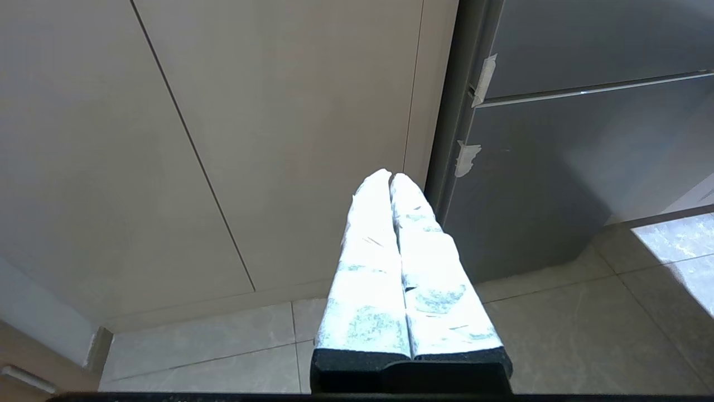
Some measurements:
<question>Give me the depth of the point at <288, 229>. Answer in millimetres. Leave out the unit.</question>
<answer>976</answer>
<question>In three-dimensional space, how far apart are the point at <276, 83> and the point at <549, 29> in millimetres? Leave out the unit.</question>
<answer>482</answer>
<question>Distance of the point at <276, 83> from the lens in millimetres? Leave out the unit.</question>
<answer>662</answer>
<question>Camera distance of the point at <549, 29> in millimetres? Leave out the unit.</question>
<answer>608</answer>
